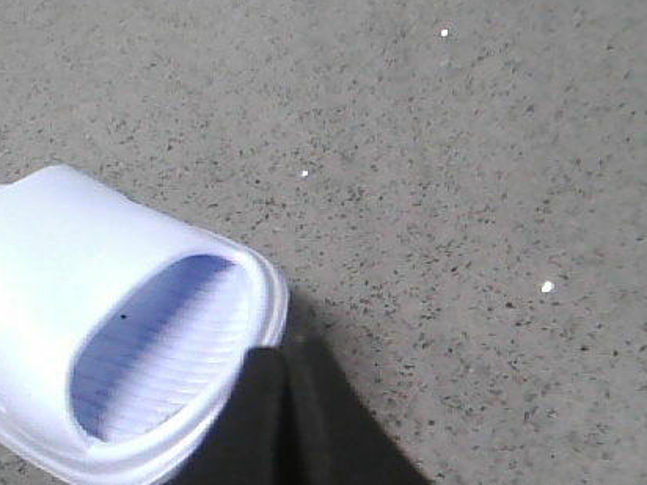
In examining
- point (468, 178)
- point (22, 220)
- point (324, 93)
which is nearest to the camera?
point (22, 220)

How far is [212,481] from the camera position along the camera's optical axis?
0.079 meters

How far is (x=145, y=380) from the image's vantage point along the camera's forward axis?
24.1 centimetres

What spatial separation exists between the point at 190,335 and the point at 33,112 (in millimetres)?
284

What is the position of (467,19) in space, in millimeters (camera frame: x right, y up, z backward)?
(82, 127, -435)

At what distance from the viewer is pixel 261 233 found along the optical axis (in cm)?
36.2

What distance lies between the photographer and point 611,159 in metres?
0.346

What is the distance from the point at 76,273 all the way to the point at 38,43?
344 millimetres

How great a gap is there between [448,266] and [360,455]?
0.819ft

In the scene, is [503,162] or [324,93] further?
[324,93]

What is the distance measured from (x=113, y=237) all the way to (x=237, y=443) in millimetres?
179

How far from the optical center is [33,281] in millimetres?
239

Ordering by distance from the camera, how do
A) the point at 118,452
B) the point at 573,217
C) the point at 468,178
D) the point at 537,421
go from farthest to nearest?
the point at 468,178
the point at 573,217
the point at 537,421
the point at 118,452

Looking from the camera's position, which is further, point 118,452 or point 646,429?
point 646,429

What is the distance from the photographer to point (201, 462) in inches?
3.24

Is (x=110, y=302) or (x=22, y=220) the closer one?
(x=110, y=302)

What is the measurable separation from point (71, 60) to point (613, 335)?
1.241ft

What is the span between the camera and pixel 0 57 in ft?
1.725

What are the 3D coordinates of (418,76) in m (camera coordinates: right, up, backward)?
(0.051, 0.090, -0.411)

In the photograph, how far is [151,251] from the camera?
0.814 ft

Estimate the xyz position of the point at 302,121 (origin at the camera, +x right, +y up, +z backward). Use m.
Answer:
(-0.011, 0.065, -0.408)

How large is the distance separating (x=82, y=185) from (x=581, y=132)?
22.5 cm

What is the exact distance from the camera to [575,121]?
0.366m
